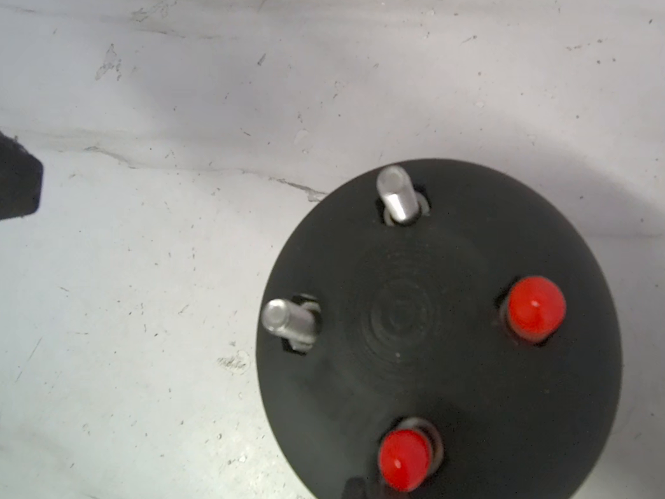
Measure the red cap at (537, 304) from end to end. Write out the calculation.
Physical size ≈ 1.2 cm
Edge pixels: (512, 330), (556, 286)
Size in the image = √((556 - 512)² + (330 - 286)²) = 62 px
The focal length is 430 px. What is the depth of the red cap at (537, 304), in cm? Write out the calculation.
Depth = focal length · physical size / size in the image = 430 · 1.2 / 62 = 8.3 cm
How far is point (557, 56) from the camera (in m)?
0.24
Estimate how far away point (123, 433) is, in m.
0.24
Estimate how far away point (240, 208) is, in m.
0.26
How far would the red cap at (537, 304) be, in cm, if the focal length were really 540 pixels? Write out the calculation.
Depth = focal length · physical size / size in the image = 540 · 1.2 / 62 = 10.5 cm
